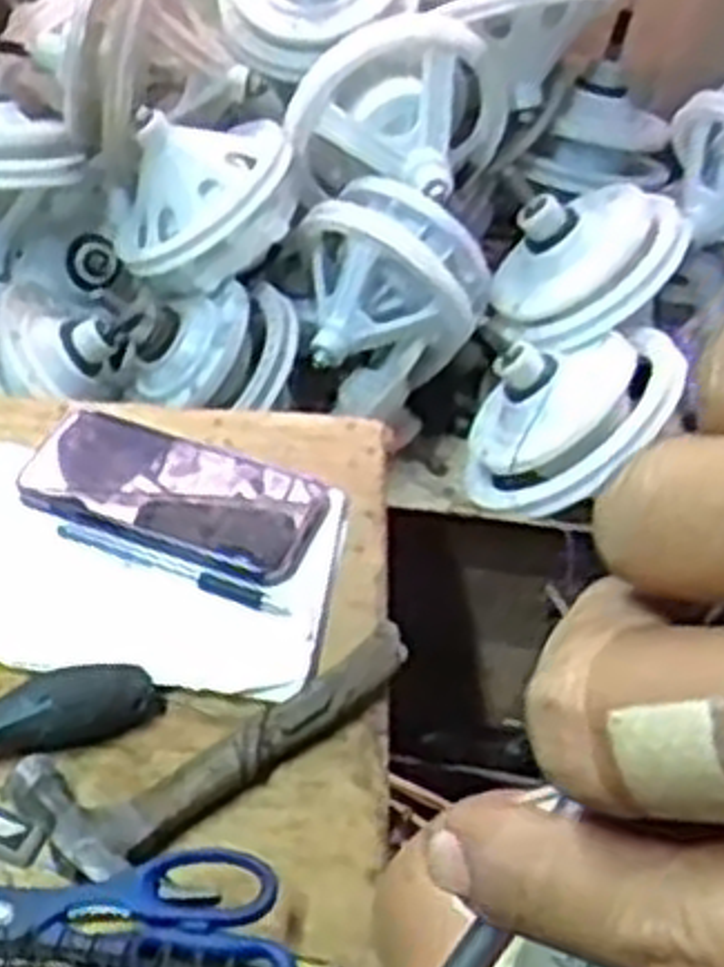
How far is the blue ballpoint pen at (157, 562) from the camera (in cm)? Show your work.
Edges: (55, 524), (289, 612)
Actual span parallel to the image plane ≈ 13.3 cm
Apparent span = √((289 - 55)² + (612 - 524)²) = 250 px
Focal length ≈ 1380 px
Depth = focal length · actual span / apparent span = 1380 · 13.3 / 250 = 73.4 cm
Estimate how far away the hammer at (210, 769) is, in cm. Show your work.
Edges: (16, 807), (407, 653)
Actual span parallel to the image plane ≈ 20.4 cm
Apparent span = √((407 - 16)² + (807 - 653)²) = 420 px
Depth = focal length · actual span / apparent span = 1380 · 20.4 / 420 = 67.0 cm
